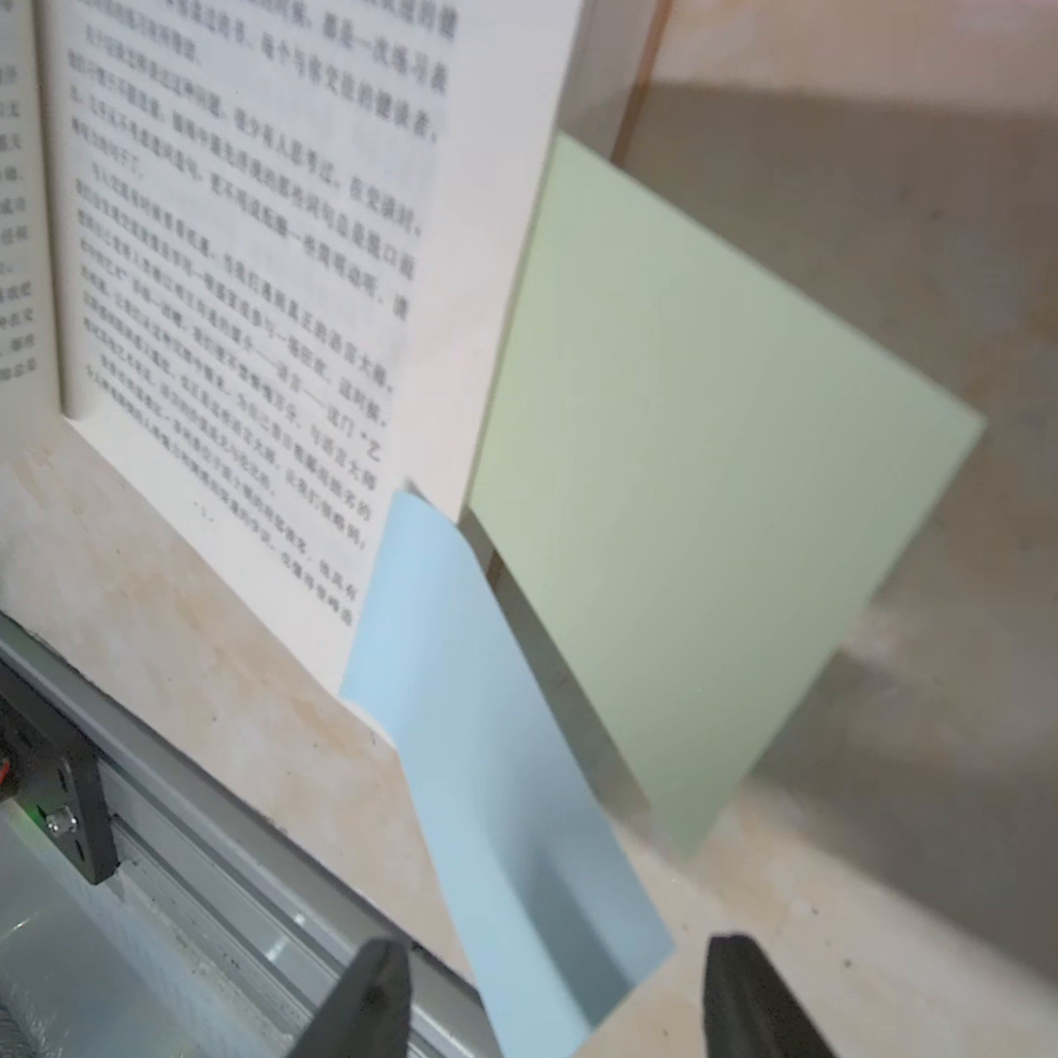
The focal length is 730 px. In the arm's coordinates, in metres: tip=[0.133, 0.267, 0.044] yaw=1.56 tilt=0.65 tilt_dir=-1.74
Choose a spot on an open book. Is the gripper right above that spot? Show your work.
Open book: pixel (243, 178)
Where the gripper would land: (681, 789)
Offset right in the image ≈ -0.084 m
Offset up in the image ≈ 0.086 m
Image right, in the arm's axes = (cos(yaw), sin(yaw)) = (cos(1.56), sin(1.56)) = (0.011, 1.000)
Image up, in the arm's axes = (-sin(yaw), cos(yaw)) = (-1.000, 0.011)
Move = offset right × image right + offset up × image up = -0.084 × (0.011, 1.000) + 0.086 × (-1.000, 0.011) = (-0.087, -0.083) m
New position = tip + move = (0.133, 0.267) + (-0.087, -0.083) = (0.046, 0.184) m
Length of the move = √((-0.087)² + (-0.083)²) = 0.120 m
Lined up (within 0.02 m)? 0.120 ≥ 0.02, so no
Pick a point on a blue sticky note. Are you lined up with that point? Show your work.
Blue sticky note: pixel (482, 744)
Where the gripper would land: (681, 789)
Offset right in the image ≈ -0.027 m
Offset up in the image ≈ 0.006 m
Image right, in the arm's axes = (cos(yaw), sin(yaw)) = (cos(1.56), sin(1.56)) = (0.011, 1.000)
Image up, in the arm's axes = (-sin(yaw), cos(yaw)) = (-1.000, 0.011)
Move = offset right × image right + offset up × image up = -0.027 × (0.011, 1.000) + 0.006 × (-1.000, 0.011) = (-0.006, -0.027) m
New position = tip + move = (0.133, 0.267) + (-0.006, -0.027) = (0.127, 0.240) m
Length of the move = √((-0.006)² + (-0.027)²) = 0.028 m
Lined up (within 0.02 m)? 0.028 ≥ 0.02, so no
